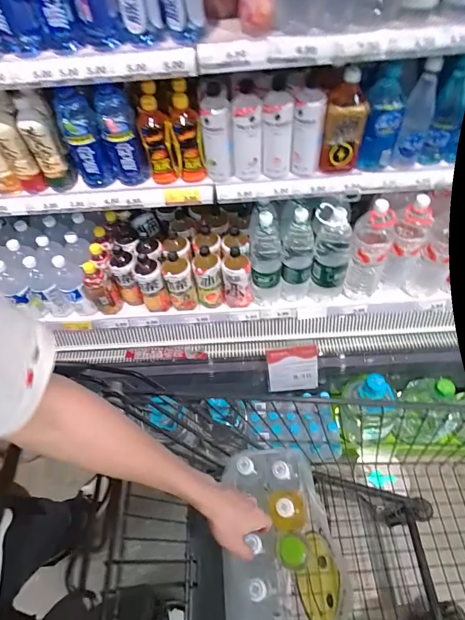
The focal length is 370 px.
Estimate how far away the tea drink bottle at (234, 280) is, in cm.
107.7
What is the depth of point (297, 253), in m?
1.010
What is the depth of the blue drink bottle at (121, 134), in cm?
85.0
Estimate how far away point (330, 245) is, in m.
1.000
